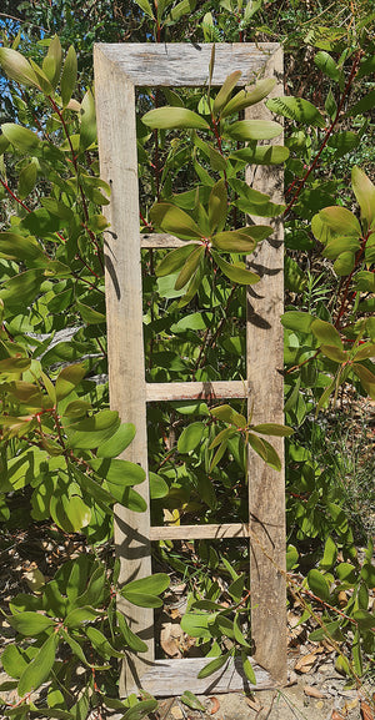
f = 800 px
Which would be longer on a tape measure, the green leaf located at [174, 119] or the horizontal crossbar located at [196, 391]? Format: JSON
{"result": "horizontal crossbar"}
Tell me if the horizontal crossbar located at [196, 391] would slide into a 0.06 meters opening without touching the sides. Format: JSON
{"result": true}
Ranking the horizontal crossbar located at [196, 391] and the green leaf located at [174, 119] by distance from the camera, which comes out farther? Format: JSON
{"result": "horizontal crossbar"}
